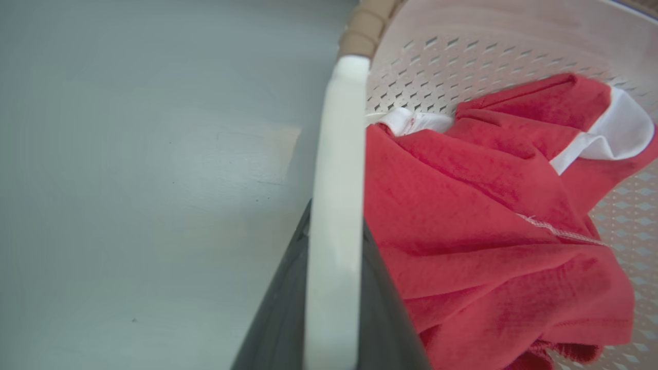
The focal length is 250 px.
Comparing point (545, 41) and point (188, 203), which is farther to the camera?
point (188, 203)

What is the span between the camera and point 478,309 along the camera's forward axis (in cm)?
14.6

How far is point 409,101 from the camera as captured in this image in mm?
193

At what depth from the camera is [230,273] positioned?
20.5 cm

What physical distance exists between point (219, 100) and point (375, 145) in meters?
0.142

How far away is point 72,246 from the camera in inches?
7.21

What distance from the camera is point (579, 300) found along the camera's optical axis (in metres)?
0.136

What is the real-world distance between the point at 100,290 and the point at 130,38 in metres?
0.204

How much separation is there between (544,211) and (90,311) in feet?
1.137

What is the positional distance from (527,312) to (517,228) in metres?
0.050

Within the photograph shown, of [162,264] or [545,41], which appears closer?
[545,41]

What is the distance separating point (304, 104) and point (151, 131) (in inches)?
5.06

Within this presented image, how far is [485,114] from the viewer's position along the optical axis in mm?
185

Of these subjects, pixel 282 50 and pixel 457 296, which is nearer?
pixel 457 296

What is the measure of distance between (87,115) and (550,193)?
35.4 cm

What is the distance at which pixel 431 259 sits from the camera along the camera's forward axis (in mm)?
143

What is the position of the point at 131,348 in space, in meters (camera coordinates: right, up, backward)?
(-0.157, -0.120, -0.188)

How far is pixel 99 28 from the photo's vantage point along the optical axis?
7.51 inches

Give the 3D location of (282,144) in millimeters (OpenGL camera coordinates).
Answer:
(-42, 46, -217)

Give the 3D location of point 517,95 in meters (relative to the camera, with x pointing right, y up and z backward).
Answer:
(0.145, 0.079, -0.190)

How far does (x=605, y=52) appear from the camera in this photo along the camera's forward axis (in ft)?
0.495
